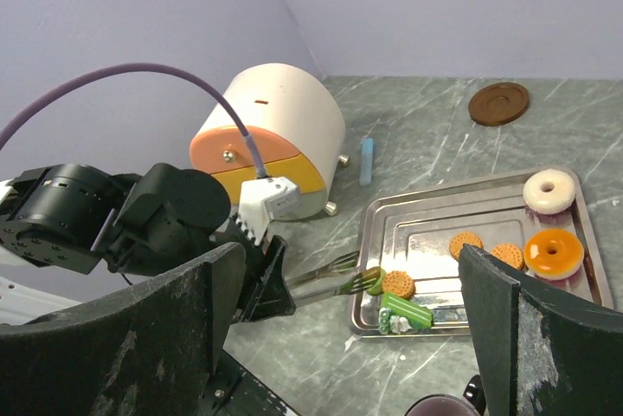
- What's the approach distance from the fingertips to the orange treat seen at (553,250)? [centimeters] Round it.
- Around 19 cm to go.
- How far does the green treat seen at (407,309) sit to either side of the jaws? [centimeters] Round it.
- Something like 6 cm right.
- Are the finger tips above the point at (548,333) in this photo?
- Yes.
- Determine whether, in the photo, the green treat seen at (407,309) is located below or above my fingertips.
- The green treat seen at (407,309) appears below the fingertips in the photo.
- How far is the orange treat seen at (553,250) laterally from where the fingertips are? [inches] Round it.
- Approximately 10 in right.
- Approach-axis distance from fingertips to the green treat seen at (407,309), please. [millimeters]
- Approx. 142 mm.
